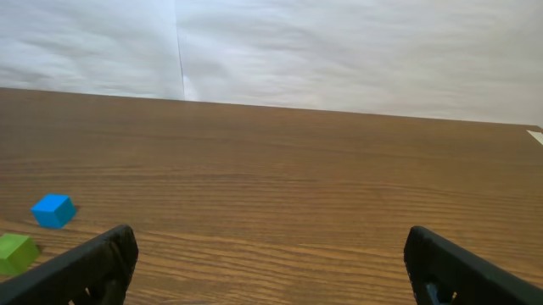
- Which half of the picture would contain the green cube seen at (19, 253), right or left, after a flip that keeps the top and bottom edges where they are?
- right
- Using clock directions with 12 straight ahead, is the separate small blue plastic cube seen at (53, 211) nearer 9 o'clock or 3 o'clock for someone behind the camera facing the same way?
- 9 o'clock
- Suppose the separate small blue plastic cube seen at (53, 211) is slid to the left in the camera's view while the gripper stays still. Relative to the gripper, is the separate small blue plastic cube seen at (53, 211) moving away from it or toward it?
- away from it
